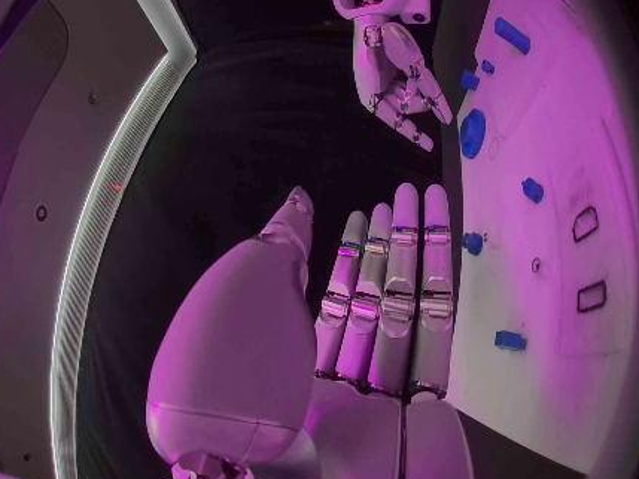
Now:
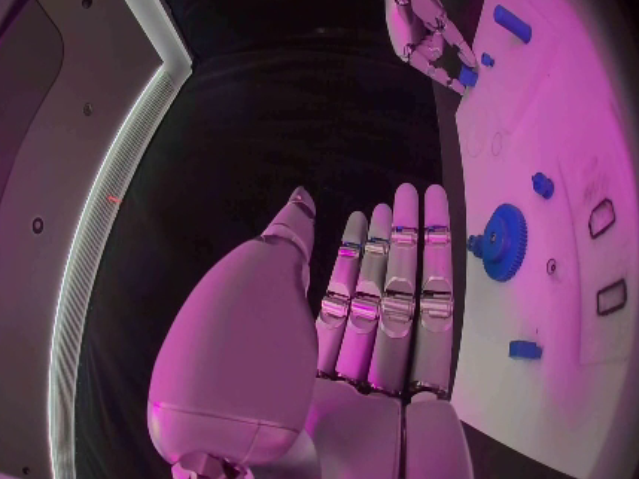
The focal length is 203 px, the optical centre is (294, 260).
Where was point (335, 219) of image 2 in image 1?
[337, 215]
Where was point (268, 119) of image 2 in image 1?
[273, 111]
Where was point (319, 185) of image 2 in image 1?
[321, 179]
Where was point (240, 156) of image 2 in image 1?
[244, 147]
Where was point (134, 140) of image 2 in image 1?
[138, 128]
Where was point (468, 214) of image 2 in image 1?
[465, 214]
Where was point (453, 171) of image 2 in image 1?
[453, 172]
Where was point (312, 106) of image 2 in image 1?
[316, 99]
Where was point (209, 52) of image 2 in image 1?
[214, 42]
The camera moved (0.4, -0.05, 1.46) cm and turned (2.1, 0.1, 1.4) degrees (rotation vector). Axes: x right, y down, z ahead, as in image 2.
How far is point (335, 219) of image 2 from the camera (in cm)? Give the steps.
Same point in image 1: (337, 215)
Lens distortion: too large to triangulate
Estimated depth ≈ 59.1 cm
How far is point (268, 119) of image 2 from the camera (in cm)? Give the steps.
Same point in image 1: (273, 111)
Lens distortion: too large to triangulate
Estimated depth ≈ 75.1 cm
